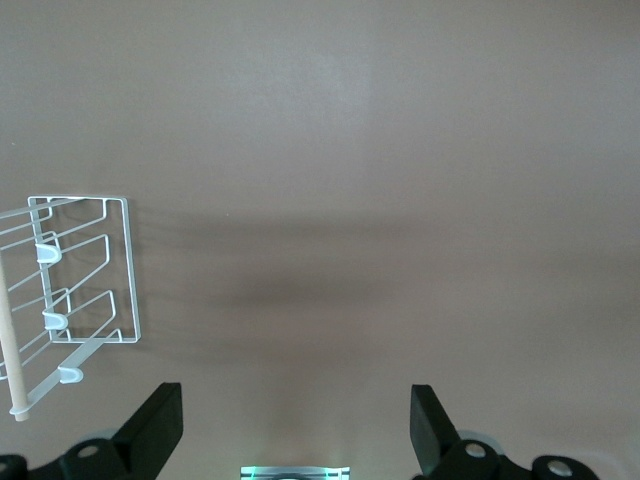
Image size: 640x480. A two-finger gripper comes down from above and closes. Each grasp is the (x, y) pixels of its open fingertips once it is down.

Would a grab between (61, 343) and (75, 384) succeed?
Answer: Yes

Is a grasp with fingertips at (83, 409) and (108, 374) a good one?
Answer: No

